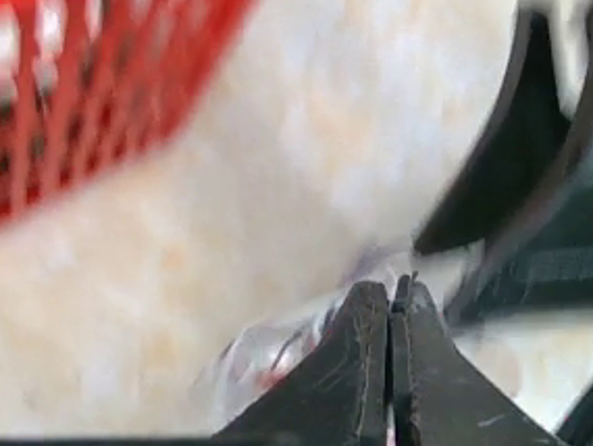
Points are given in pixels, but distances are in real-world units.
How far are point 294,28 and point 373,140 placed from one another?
0.089 m

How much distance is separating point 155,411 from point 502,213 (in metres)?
0.190

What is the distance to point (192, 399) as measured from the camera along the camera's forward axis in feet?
1.329

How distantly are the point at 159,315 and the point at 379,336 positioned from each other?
31.5 cm

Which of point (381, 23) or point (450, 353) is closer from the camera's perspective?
point (450, 353)

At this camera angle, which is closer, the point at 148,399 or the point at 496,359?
the point at 148,399

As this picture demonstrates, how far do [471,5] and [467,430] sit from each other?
0.517 metres

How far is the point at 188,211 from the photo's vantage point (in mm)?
444

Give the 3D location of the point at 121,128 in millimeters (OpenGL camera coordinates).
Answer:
(-79, 43, -380)

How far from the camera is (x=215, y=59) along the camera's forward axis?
374 millimetres

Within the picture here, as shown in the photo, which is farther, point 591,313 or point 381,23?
point 381,23

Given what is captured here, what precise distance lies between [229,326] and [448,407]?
34.2 cm

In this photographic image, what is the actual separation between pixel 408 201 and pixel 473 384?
0.389 metres

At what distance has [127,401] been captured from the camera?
1.305 ft

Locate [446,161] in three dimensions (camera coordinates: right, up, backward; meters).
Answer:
(0.093, 0.038, -0.497)

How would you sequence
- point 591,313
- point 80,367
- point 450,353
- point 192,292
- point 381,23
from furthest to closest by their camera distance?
point 381,23, point 192,292, point 80,367, point 591,313, point 450,353

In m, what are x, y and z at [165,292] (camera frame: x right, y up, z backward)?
(-0.065, -0.035, -0.423)

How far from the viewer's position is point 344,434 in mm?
80

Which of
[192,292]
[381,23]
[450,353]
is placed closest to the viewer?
[450,353]

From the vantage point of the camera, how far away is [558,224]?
0.277 m

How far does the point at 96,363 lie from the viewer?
401mm

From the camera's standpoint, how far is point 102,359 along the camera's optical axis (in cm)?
40.3

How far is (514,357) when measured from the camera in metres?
0.454
